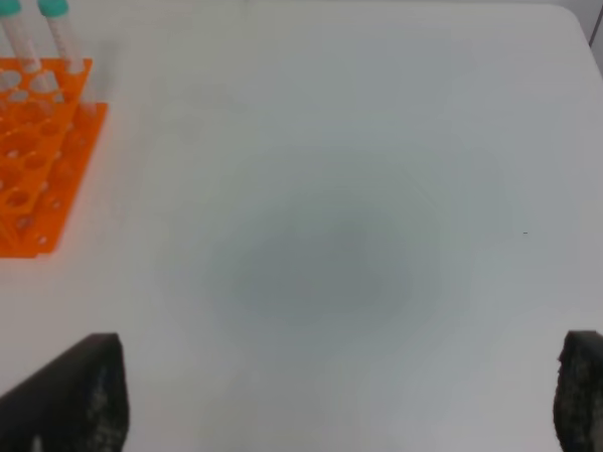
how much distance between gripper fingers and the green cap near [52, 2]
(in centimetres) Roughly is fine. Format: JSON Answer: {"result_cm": 43}
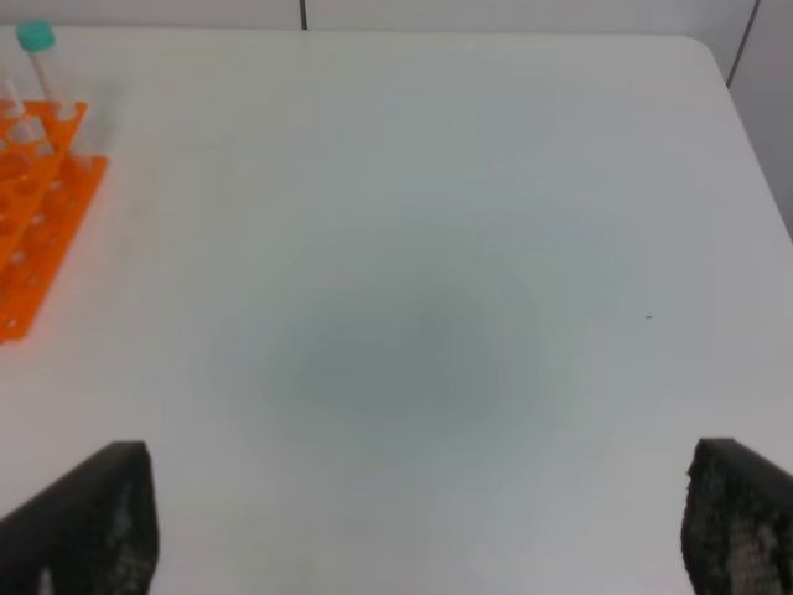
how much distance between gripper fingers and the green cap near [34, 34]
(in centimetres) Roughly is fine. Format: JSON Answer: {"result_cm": 44}
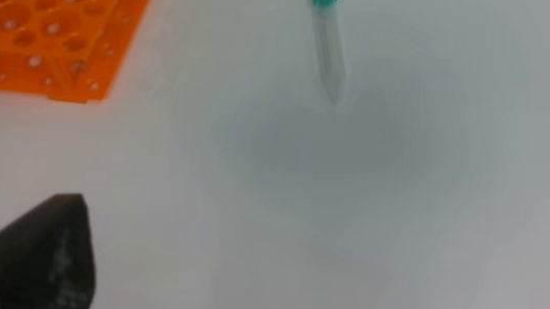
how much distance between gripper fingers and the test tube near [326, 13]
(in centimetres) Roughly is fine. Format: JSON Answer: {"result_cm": 38}
